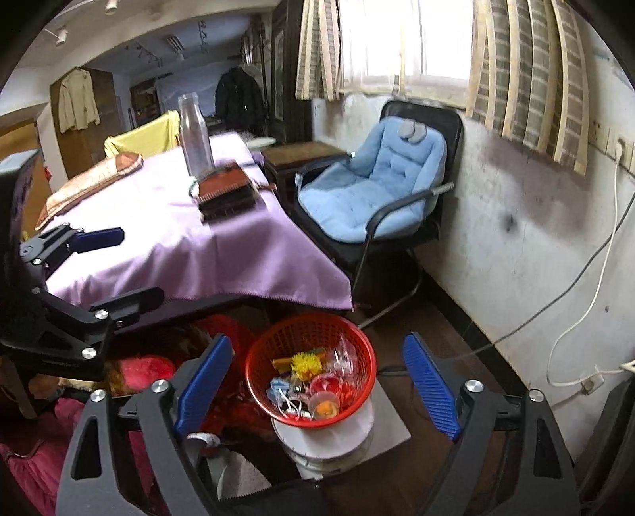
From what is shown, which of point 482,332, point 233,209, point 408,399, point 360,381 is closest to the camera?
point 233,209

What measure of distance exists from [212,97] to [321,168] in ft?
15.589

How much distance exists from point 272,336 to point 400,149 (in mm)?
859

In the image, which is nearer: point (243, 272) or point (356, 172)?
point (243, 272)

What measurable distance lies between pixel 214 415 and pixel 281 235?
35.7cm

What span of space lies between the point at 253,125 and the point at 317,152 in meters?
1.418

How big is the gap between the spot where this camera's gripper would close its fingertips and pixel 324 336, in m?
0.350

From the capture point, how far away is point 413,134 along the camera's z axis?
78.1 cm

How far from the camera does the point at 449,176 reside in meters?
0.764

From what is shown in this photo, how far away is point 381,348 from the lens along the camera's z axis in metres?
0.991

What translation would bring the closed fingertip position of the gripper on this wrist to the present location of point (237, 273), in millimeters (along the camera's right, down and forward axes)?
(-115, -32, 200)

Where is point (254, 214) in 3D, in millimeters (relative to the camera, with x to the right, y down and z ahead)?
(-88, -77, 319)

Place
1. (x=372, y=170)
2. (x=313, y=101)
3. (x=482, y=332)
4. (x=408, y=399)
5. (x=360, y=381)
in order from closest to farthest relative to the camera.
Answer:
(x=360, y=381) < (x=408, y=399) < (x=482, y=332) < (x=372, y=170) < (x=313, y=101)

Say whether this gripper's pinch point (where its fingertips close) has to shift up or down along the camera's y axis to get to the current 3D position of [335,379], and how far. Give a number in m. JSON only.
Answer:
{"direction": "down", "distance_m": 0.155}

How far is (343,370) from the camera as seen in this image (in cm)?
39.4

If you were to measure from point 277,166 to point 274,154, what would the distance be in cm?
25.7

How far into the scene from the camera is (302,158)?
4.666 ft

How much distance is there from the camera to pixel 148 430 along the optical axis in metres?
0.045

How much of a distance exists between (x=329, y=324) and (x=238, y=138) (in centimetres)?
78.9

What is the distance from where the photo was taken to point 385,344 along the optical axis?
3.307 ft

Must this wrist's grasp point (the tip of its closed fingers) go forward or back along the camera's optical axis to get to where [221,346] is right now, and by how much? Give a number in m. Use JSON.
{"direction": "back", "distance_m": 0.029}

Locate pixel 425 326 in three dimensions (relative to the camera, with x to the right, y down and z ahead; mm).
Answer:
(501, 262, 1060)

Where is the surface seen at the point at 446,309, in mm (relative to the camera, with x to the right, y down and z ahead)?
(617, 188, 1065)

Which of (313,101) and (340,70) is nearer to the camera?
(340,70)

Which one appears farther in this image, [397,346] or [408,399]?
[397,346]

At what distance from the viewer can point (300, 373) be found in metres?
0.403

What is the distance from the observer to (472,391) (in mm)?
64
